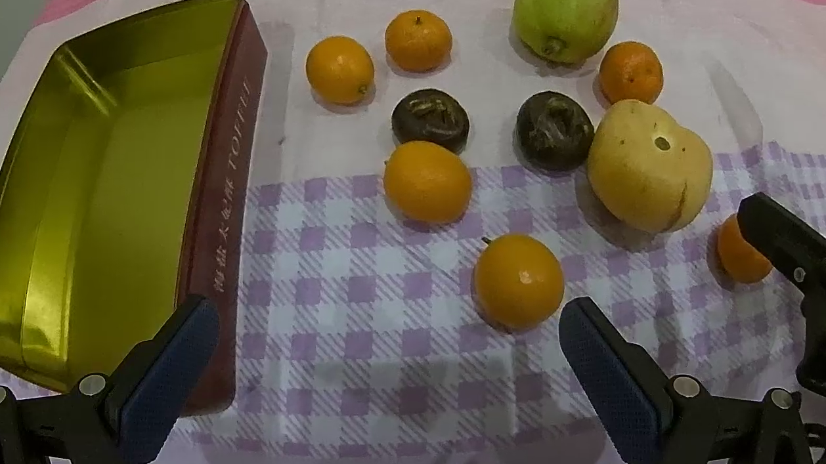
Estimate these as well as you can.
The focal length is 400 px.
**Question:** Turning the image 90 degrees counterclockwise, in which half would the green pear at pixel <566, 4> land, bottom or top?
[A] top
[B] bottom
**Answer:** A

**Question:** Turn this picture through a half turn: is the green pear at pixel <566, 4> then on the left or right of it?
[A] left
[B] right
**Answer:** A

